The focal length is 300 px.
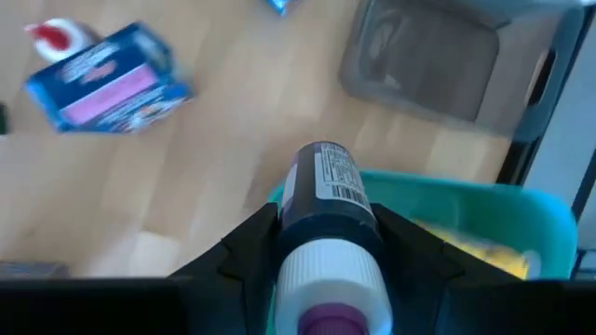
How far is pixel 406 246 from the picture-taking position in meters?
0.07

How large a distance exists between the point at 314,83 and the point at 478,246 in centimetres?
22.5

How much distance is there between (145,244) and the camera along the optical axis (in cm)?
31.9

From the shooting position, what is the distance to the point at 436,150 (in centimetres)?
36.0

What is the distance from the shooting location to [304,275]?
0.07 meters

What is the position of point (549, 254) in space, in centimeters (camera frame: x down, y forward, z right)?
(8.1, 27.6, 23.2)

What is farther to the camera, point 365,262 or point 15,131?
point 15,131

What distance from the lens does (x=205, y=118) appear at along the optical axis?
0.31 metres

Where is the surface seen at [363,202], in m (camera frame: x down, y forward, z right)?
(0.011, 0.093, 0.020)

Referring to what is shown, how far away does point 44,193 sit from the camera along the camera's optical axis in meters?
0.30

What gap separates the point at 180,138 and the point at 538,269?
372 millimetres

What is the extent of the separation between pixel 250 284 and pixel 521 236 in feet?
1.07

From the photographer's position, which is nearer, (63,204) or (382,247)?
(382,247)

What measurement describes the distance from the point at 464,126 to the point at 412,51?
10.9 cm

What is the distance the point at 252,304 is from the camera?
0.07m

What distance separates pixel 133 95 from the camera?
18.9cm

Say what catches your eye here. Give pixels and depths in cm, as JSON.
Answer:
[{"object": "yellow packet", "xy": [475, 244], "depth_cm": 27.9}, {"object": "dark bottle", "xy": [321, 199], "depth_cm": 8.8}]
